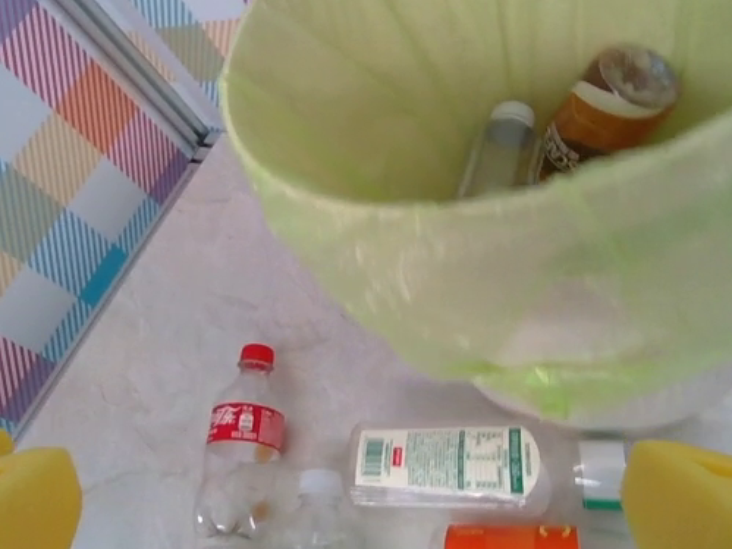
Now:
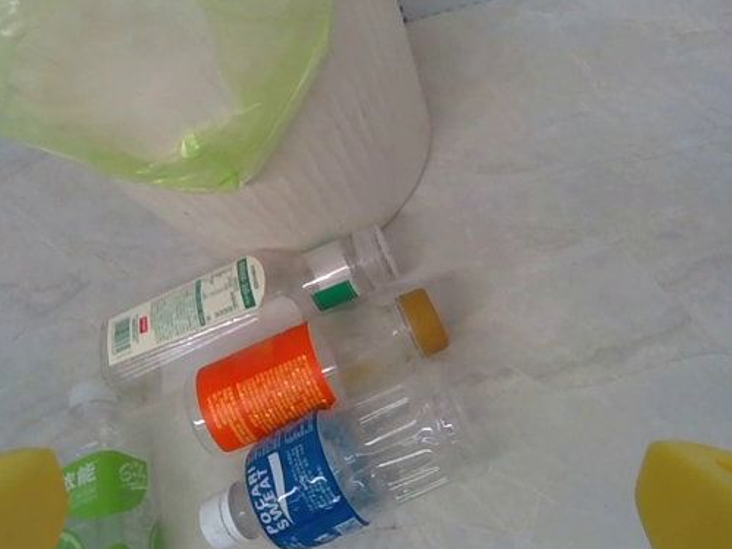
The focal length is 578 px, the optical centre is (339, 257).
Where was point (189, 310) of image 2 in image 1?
[449, 464]
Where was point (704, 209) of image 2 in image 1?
out of view
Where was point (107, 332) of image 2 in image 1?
[358, 446]
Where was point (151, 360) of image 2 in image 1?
[398, 496]
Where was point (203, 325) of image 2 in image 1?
[461, 488]
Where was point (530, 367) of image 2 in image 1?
out of view
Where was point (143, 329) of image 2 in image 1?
[396, 462]
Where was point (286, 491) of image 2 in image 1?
out of view
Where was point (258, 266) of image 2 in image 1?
[534, 447]
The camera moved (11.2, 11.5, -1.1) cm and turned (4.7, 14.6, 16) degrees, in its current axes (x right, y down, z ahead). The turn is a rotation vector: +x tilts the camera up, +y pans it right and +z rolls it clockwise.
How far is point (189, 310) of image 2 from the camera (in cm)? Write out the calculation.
In image 1: (449, 464)
Lens distortion: small
Without the rotation = (449, 464) rotated by (-4.7, -14.6, -16) degrees = (363, 494)
Parallax in y = 494 − 310 = 184 px
Pixels from centre = 494 − 257 = 237 px
Depth = (focal length × move down − pixels from centre × move ahead) ÷ parallax = (578 × 11.5 − 237 × (-1.1)) ÷ 184 = (6647 − (-260.7)) ÷ 184 = 6907.7 ÷ 184 = 37.5 cm
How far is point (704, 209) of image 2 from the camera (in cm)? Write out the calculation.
In image 1: out of view, so can't triangulate
Estimated depth ≈ 34.1 cm
